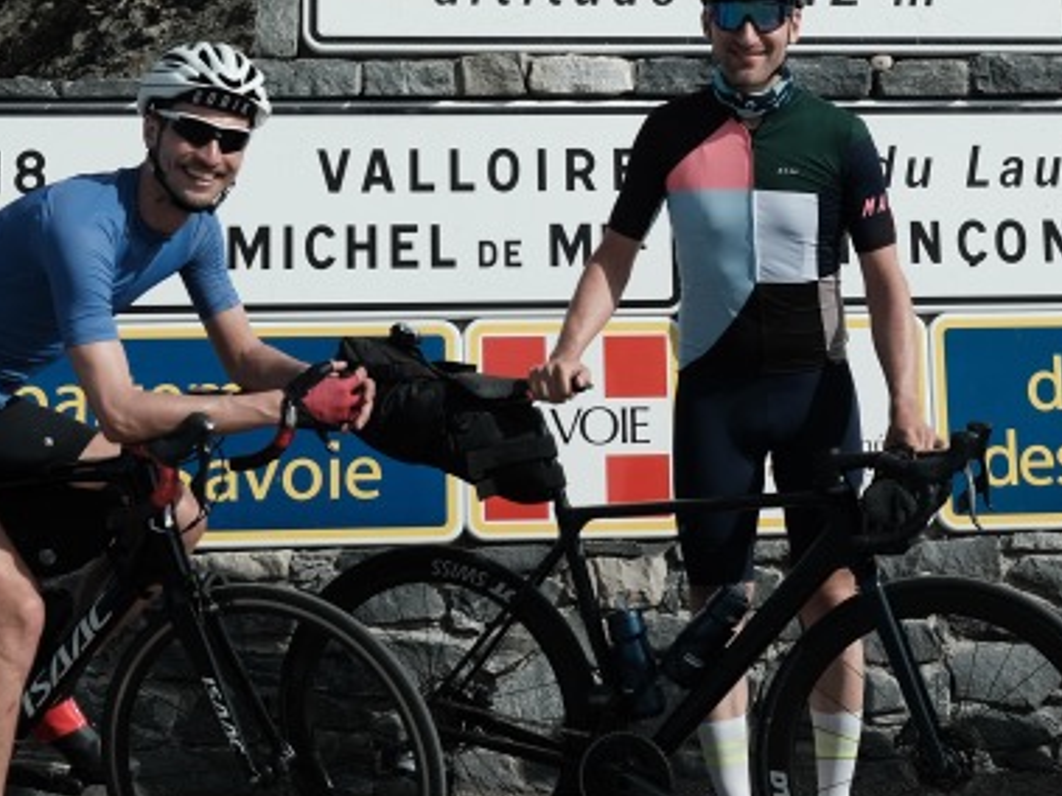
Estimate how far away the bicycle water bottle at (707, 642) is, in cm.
466.4
